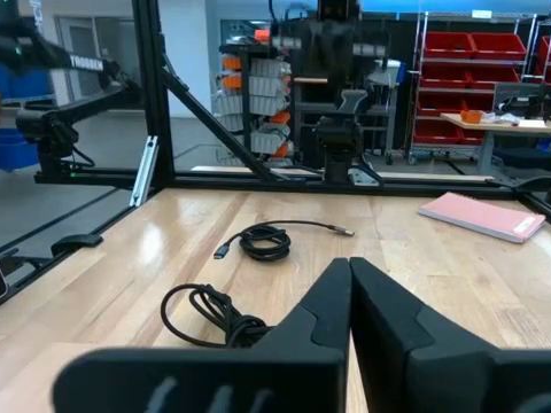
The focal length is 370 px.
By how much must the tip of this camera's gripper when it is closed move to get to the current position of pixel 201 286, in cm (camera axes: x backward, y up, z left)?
(-28.4, -6.3, 9.6)

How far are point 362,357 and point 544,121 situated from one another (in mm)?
2912

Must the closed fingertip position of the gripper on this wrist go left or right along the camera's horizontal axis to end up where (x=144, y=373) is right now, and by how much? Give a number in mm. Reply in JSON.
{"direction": "left", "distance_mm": 34}

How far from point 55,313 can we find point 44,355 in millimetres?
65

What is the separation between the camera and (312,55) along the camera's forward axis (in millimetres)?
532

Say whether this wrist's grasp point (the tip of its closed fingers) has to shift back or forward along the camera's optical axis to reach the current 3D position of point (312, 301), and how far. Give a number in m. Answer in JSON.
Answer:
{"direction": "back", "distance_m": 0.032}

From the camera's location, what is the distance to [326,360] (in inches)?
1.36

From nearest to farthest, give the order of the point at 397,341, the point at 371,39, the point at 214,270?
1. the point at 397,341
2. the point at 214,270
3. the point at 371,39

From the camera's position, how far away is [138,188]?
0.710 m

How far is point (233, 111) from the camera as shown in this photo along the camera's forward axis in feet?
9.521

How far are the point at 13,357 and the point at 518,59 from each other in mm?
4626

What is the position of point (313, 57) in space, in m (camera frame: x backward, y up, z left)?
(-0.533, 0.214, -0.057)

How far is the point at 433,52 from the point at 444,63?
20.2 centimetres

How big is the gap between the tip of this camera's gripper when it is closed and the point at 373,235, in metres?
0.457

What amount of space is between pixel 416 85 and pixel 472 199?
400.1 centimetres

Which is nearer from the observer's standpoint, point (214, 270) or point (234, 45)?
point (214, 270)

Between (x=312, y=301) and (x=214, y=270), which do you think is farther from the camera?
(x=214, y=270)

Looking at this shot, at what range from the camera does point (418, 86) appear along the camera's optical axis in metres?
4.062

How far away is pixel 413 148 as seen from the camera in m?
4.522

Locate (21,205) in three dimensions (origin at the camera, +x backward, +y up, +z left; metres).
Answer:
(-3.387, 0.004, 2.170)

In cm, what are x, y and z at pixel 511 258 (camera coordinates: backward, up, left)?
(-46.8, -7.0, -31.7)

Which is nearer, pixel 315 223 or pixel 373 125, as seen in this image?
pixel 315 223

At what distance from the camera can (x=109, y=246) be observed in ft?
1.760

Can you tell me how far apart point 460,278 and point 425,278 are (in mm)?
44

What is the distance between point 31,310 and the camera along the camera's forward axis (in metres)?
0.400

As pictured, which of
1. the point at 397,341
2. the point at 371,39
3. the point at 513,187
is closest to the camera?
the point at 397,341

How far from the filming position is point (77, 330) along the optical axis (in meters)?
0.364
